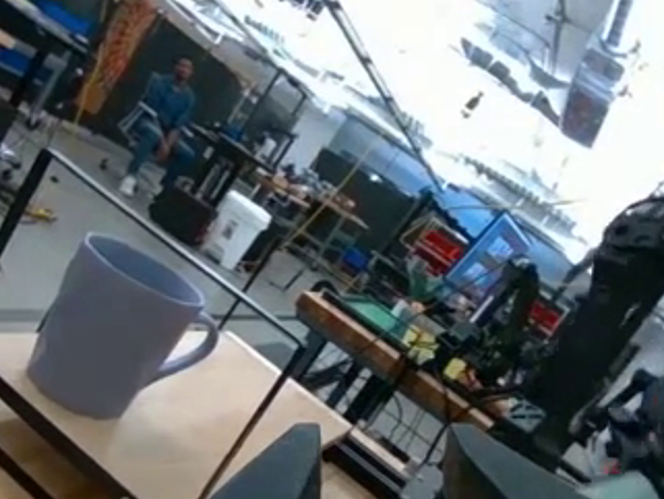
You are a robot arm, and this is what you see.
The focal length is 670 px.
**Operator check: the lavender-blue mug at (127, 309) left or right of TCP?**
Left.

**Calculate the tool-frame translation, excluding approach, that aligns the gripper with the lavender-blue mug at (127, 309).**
Left by 5.2 inches, down by 2.5 inches.

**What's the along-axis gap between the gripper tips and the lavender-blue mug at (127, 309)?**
11.2 inches.

